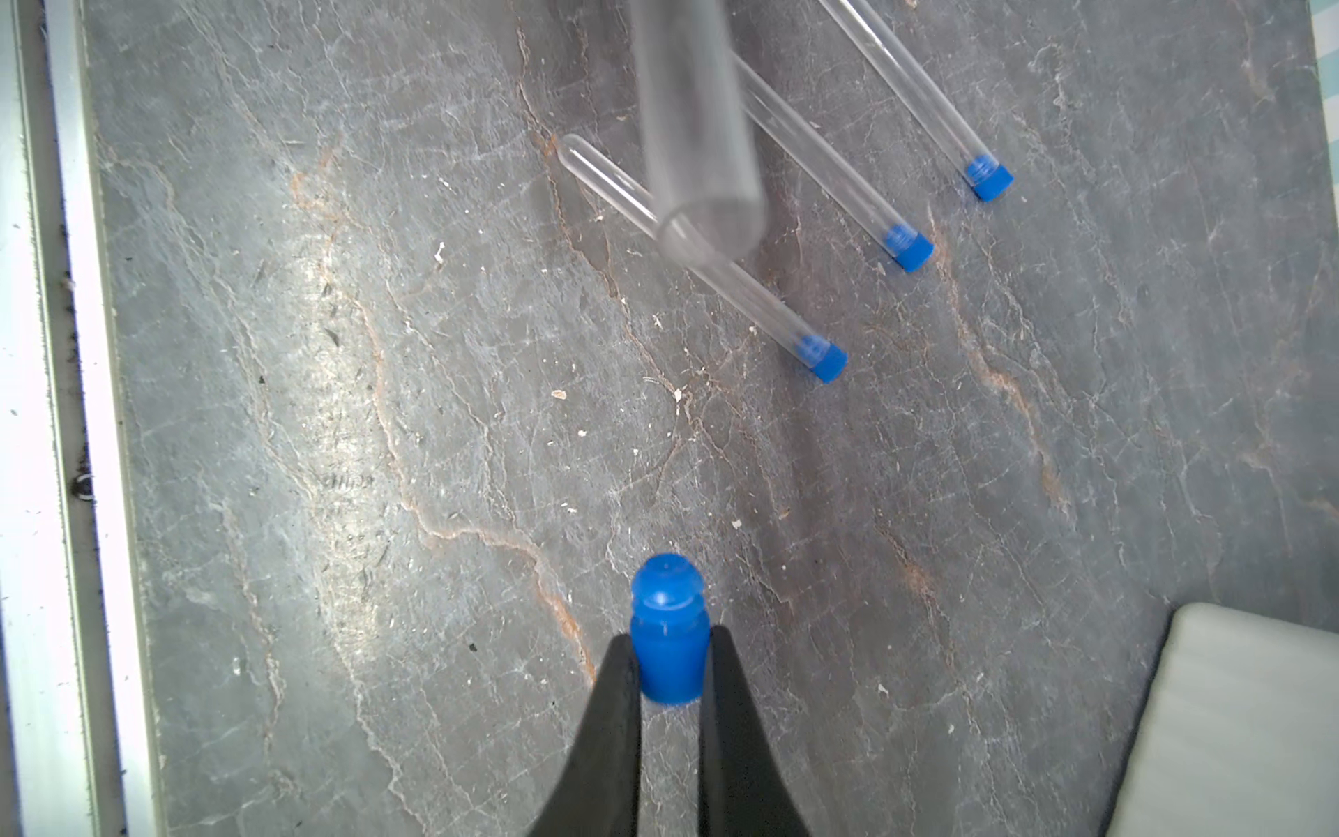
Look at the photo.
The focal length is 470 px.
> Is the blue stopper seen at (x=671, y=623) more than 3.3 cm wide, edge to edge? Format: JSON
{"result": false}
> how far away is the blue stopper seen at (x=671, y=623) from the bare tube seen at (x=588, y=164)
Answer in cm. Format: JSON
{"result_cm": 18.8}
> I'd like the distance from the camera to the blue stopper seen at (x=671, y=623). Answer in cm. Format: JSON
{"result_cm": 8.8}
